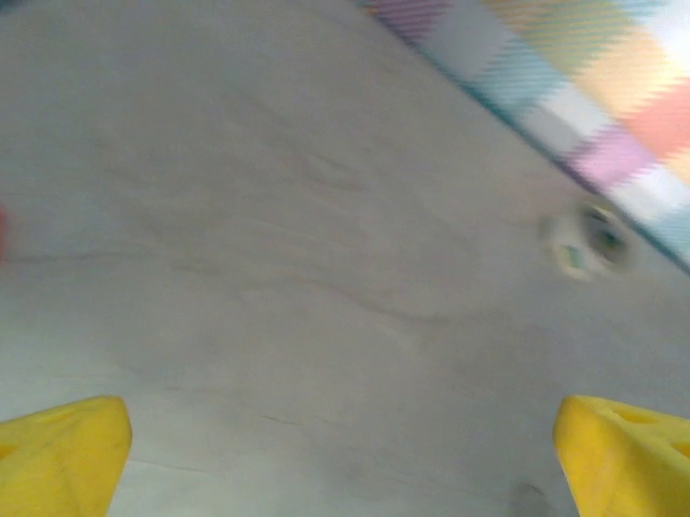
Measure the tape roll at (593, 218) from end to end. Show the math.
True size ~ 8.5 cm
Edge pixels: (570, 209), (606, 272)
Size in the image = sqrt((606 - 570)**2 + (272 - 209)**2) = 73 px
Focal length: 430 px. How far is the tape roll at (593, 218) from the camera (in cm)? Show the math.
Depth = focal length * true size / size in the image = 430 * 8.5 / 73 = 50.1 cm
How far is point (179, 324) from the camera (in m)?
0.31
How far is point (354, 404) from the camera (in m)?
0.35
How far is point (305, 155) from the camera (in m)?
0.42
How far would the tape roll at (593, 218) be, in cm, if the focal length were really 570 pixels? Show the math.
Depth = focal length * true size / size in the image = 570 * 8.5 / 73 = 66.4 cm
